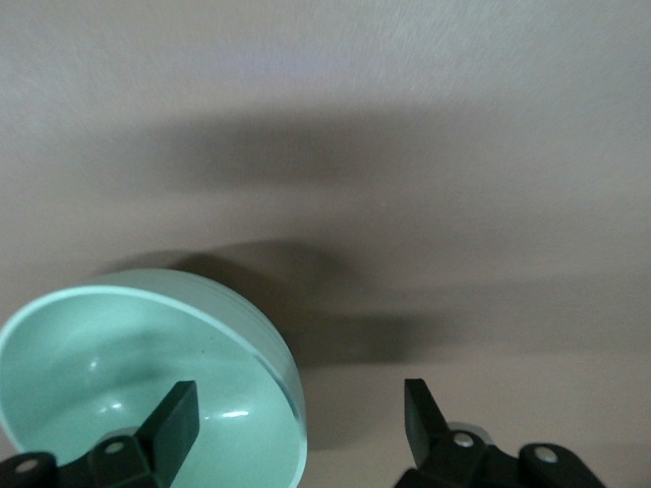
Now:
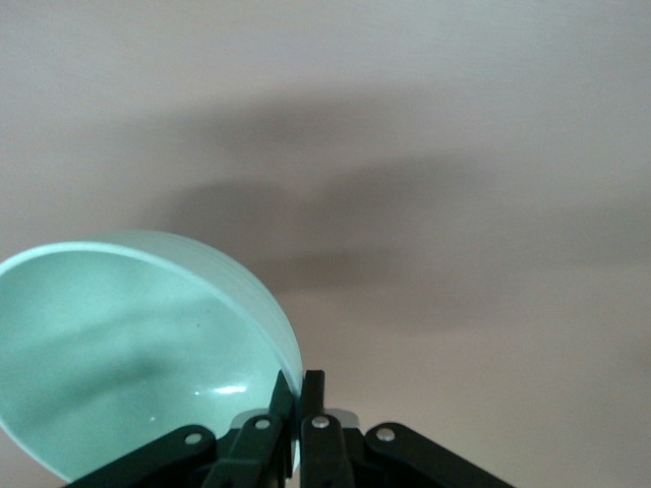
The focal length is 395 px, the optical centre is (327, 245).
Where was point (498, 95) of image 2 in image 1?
[254, 115]
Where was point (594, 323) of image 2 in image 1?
hidden
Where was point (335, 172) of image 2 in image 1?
[63, 216]
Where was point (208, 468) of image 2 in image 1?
on the gripper
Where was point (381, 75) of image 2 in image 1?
[94, 85]
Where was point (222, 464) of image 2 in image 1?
on the gripper
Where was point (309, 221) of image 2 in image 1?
[47, 279]
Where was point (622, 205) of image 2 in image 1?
[449, 275]
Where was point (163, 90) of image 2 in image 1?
out of view
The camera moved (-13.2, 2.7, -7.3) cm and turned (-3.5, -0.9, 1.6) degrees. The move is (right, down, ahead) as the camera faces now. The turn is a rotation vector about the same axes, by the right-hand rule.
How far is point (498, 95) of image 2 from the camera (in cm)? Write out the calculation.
In image 1: (254, 115)
Lens distortion: small
Without the rotation = (254, 115) rotated by (3.5, 0.9, -1.6) degrees = (255, 90)
Shift in x = 255 - 498 = -243 px
Pixels from centre = 255 - 327 = -72 px
Depth = (focal length * move right - pixels from centre * move ahead) / shift = (395 * (-13.2) - (-72) * (-7.3)) / (-243) = (-5214 - 525.6) / (-243) = -5739.6 / (-243) = 23.6 cm
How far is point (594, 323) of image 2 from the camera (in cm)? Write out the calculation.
In image 1: hidden, so can't triangulate
Depth by eye ≈ 29.1 cm
